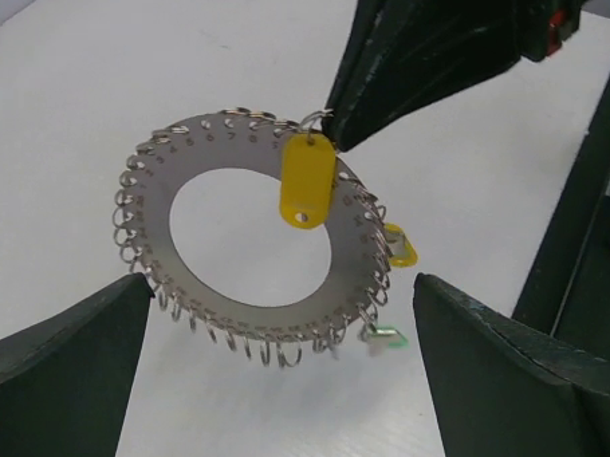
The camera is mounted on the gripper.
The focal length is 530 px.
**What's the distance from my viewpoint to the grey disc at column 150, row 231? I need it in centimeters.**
roughly 29.3 centimeters

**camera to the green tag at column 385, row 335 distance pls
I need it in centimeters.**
roughly 43.9 centimeters

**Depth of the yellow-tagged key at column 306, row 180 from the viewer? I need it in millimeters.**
roughly 234 millimeters

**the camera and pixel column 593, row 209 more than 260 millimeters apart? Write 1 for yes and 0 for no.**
1

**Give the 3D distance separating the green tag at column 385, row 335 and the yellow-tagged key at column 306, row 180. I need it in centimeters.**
roughly 24.1 centimeters

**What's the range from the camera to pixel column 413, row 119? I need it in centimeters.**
roughly 57.8 centimeters

